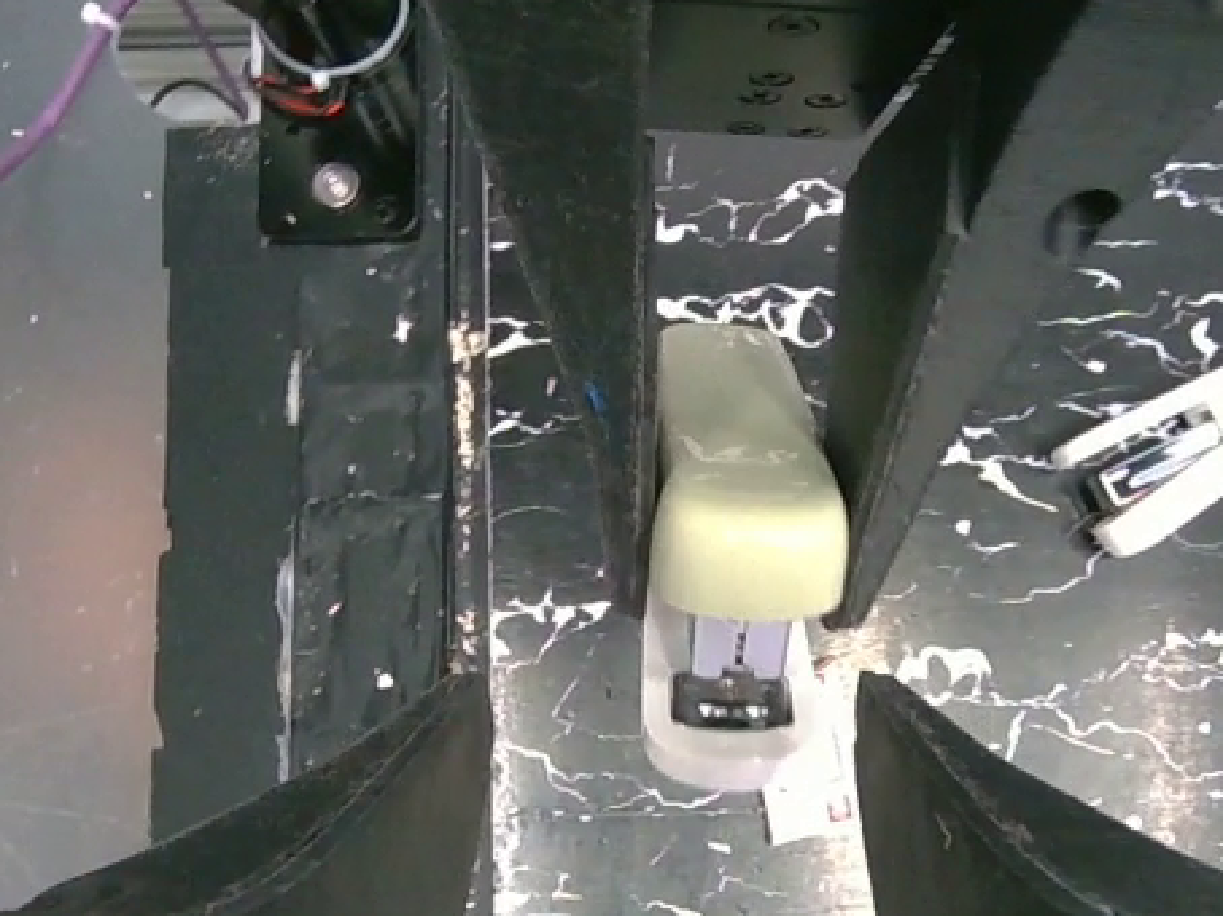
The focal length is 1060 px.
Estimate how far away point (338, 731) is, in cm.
43.1
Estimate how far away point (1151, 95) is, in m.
0.101
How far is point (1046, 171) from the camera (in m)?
0.110
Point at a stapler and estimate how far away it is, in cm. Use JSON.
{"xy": [747, 540], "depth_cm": 14.6}
